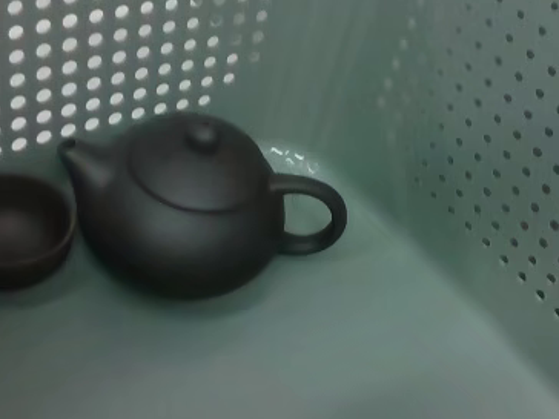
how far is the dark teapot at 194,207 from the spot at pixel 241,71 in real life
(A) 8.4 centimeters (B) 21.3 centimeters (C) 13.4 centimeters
(A) 8.4 centimeters
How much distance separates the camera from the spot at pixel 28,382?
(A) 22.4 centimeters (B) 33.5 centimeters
(B) 33.5 centimeters
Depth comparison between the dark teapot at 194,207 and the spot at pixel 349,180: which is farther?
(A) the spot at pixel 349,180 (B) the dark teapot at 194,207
(A) the spot at pixel 349,180
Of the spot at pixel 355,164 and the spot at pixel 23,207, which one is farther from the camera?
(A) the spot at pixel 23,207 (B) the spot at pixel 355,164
(B) the spot at pixel 355,164
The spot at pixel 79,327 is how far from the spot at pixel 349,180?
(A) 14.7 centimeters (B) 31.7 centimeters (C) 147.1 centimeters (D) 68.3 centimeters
(A) 14.7 centimeters
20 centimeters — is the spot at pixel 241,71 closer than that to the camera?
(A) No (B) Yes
(A) No
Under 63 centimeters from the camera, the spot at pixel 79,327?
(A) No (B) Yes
(B) Yes
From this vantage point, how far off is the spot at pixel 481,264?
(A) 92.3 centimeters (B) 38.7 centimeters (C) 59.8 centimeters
(B) 38.7 centimeters
